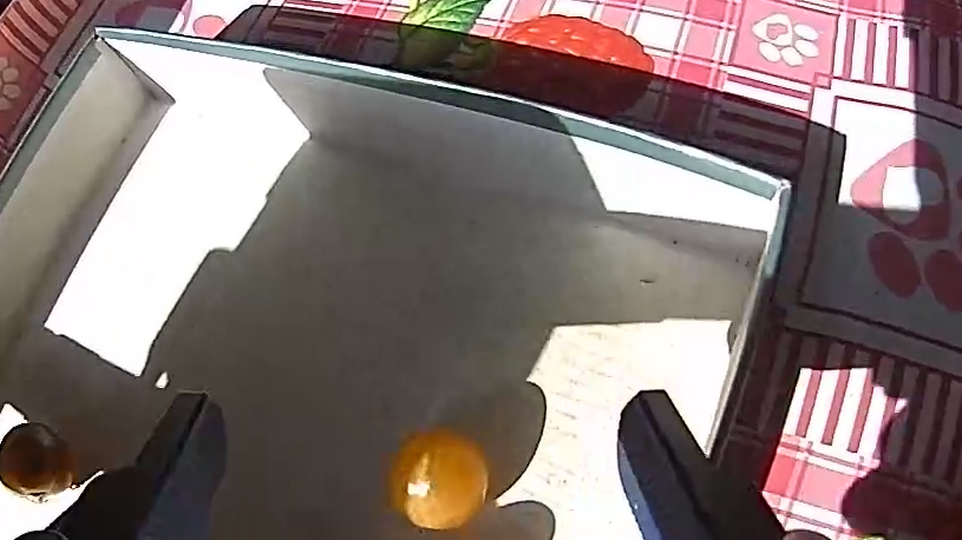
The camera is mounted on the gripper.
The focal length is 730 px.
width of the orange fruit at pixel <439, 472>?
2.0 cm
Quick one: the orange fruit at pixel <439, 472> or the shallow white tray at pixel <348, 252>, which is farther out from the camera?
The shallow white tray
